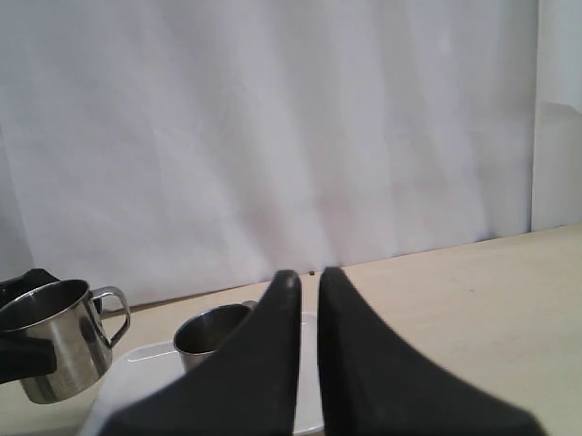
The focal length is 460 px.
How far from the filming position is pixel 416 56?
2.164 feet

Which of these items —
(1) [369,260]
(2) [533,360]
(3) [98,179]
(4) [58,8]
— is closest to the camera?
(2) [533,360]

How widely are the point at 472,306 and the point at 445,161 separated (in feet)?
0.79

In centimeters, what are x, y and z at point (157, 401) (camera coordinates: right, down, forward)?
(-1.7, 2.4, 6.1)

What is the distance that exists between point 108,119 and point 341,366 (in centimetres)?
65.4

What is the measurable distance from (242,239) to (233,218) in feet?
0.13

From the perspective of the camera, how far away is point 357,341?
0.08 meters

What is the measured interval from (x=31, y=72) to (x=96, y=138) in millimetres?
115

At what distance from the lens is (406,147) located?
0.70 metres

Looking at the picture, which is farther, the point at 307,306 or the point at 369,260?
the point at 369,260

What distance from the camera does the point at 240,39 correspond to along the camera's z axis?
2.060ft

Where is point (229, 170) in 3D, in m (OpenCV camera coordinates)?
(-0.091, -0.070, 0.691)

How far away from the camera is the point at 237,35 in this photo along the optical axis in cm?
62.6

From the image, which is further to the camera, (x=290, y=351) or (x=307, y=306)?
(x=307, y=306)

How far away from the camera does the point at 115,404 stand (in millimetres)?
526

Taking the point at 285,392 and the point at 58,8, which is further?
the point at 58,8

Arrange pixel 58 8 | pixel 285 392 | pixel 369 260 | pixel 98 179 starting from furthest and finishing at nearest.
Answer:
1. pixel 369 260
2. pixel 98 179
3. pixel 58 8
4. pixel 285 392

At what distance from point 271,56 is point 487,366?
0.47m

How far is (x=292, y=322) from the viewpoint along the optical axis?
0.09m

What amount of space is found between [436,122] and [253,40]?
296 millimetres

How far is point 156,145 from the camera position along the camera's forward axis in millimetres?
668

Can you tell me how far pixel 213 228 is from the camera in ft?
2.36

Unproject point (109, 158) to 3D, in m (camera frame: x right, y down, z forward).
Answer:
(-0.260, -0.086, 0.668)
